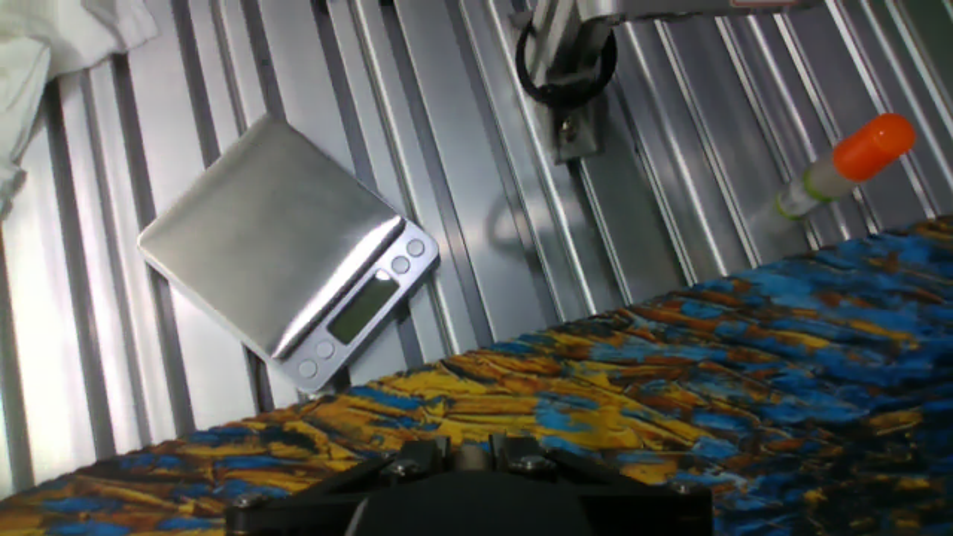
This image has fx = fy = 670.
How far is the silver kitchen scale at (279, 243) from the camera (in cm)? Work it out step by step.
Physical span ≈ 12.3 cm
Edges: (202, 175), (378, 325)
Span in the image = √((378 − 202)² + (325 − 175)²) = 231 px
Distance from the camera = focal length × physical span / span in the image = 670 × 12.3 / 231 = 35.7 cm
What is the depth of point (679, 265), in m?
0.38
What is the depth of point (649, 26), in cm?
42.0
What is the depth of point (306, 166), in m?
0.36
